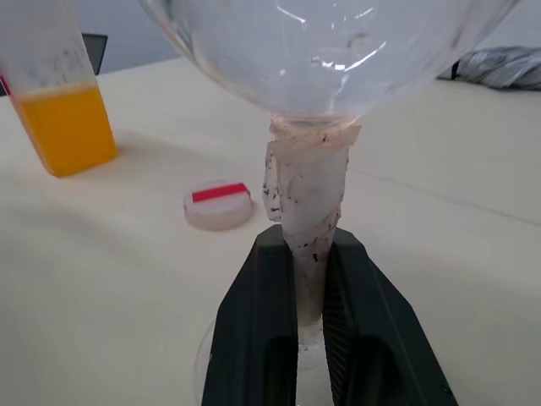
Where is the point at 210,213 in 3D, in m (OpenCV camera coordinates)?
(-0.031, 0.006, 0.183)

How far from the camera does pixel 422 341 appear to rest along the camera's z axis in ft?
0.198

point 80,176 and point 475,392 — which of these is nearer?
point 475,392

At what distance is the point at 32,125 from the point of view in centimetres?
23.0

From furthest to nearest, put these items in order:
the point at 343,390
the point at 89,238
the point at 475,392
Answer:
the point at 89,238 → the point at 475,392 → the point at 343,390

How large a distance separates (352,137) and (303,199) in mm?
16

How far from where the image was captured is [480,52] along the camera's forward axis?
0.394 m

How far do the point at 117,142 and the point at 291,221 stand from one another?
286 mm

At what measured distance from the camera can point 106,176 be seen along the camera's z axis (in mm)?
254

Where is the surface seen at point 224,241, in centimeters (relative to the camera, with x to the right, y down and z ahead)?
(-2.2, 2.0, 17.7)

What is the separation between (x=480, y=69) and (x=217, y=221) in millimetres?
383

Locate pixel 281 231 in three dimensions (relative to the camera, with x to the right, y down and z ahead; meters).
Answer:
(0.004, 0.007, 0.079)

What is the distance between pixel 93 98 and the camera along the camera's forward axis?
0.250 m

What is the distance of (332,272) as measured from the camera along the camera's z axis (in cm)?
7.2

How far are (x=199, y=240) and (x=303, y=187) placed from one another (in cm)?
12.3

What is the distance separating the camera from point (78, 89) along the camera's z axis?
0.783 ft

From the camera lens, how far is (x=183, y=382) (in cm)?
10.9

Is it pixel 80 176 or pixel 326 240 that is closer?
pixel 326 240

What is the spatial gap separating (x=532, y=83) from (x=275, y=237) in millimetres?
425

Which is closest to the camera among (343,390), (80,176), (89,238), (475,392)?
(343,390)

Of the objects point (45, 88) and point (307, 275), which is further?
point (45, 88)

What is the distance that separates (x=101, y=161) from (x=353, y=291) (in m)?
0.262

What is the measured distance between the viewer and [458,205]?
19.1 cm
